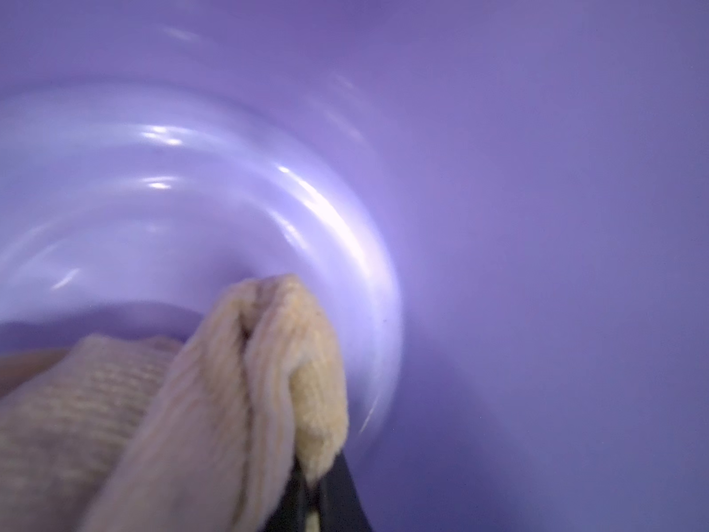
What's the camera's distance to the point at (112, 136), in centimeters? 7.2 centimeters
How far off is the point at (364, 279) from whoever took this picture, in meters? 0.109 meters
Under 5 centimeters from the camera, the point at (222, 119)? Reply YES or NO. NO
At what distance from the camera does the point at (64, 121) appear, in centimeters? 6.7 centimeters
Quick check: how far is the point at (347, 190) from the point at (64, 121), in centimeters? 8.0 centimeters
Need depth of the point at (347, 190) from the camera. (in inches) 3.9 inches
